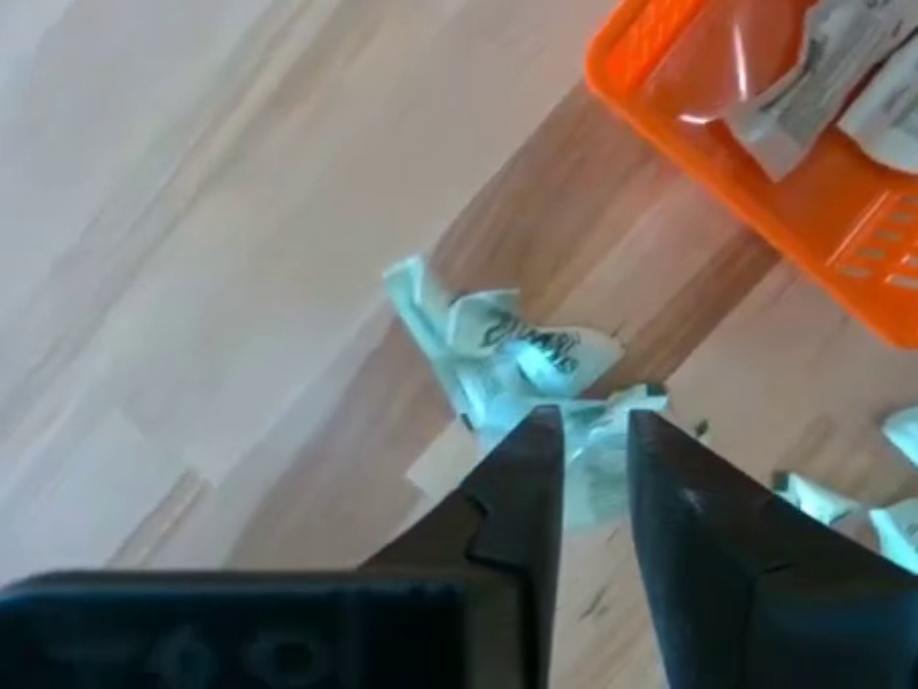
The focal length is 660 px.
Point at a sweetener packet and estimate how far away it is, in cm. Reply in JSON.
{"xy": [842, 509], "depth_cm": 22.5}
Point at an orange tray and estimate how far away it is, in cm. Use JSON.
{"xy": [898, 240], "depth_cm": 19.5}
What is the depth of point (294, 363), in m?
0.22
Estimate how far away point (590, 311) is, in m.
0.22
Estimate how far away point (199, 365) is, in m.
0.22
